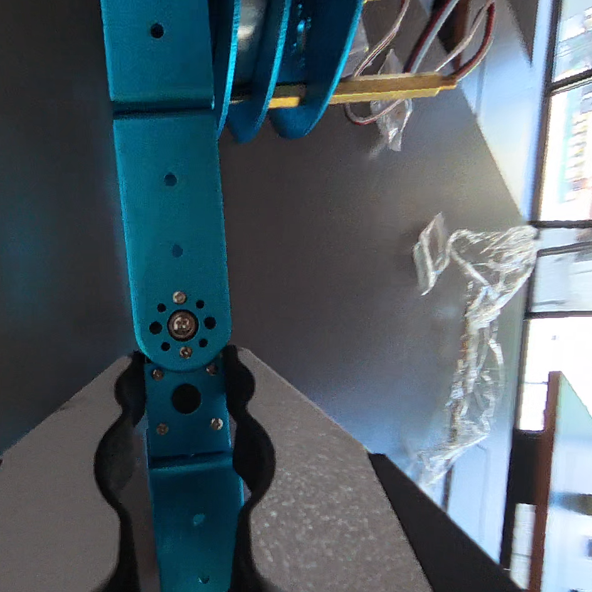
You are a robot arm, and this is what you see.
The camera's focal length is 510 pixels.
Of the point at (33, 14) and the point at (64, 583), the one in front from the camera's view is the point at (64, 583).
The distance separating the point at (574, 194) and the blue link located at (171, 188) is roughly one hundred sixty-six inches.
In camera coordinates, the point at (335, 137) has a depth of twelve inches.
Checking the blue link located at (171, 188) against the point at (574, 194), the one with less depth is the blue link located at (171, 188).
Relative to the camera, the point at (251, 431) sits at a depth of four inches.
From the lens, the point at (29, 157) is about six inches away.
